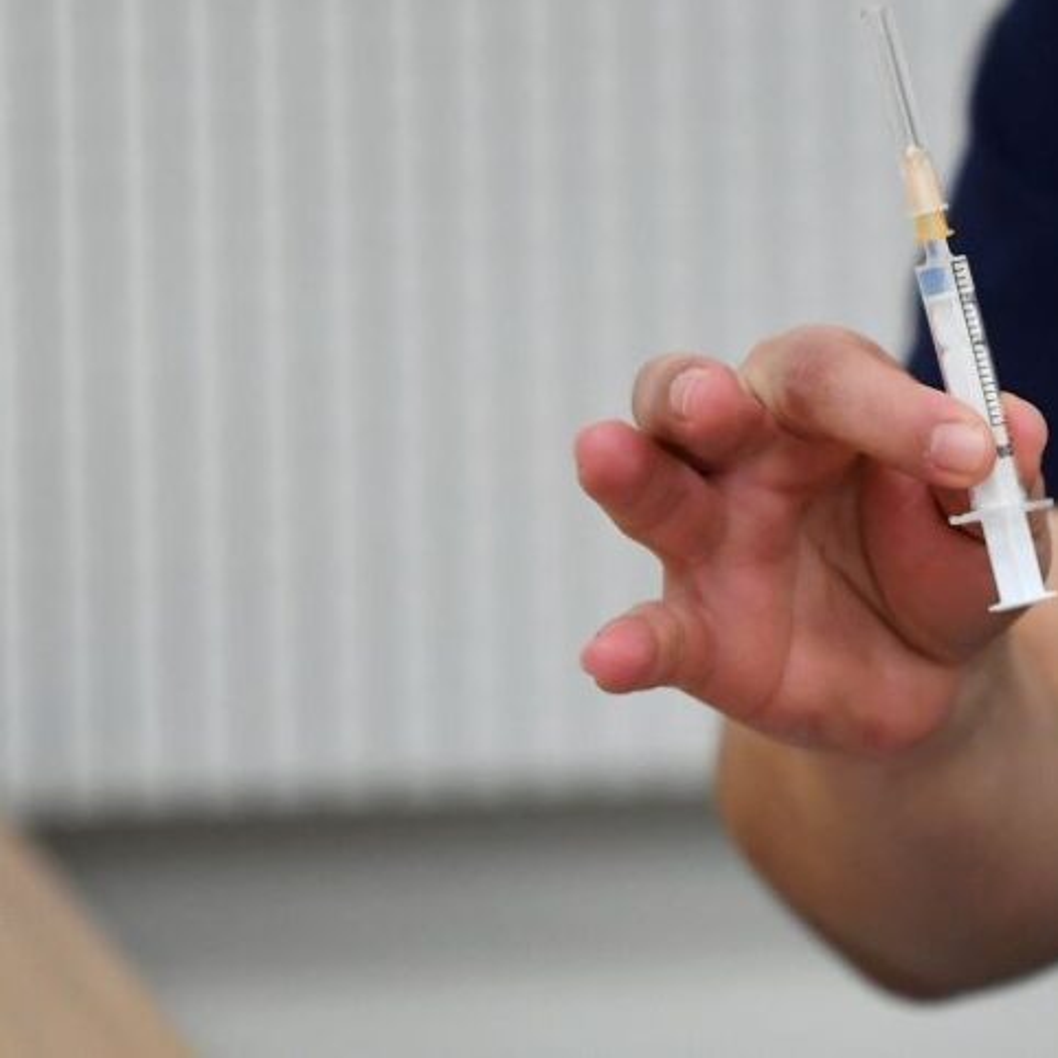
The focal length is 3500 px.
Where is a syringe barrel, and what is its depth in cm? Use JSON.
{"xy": [962, 339], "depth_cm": 65.5}
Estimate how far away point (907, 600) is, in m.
0.67
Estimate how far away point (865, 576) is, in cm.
68.2
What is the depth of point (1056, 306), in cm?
86.4
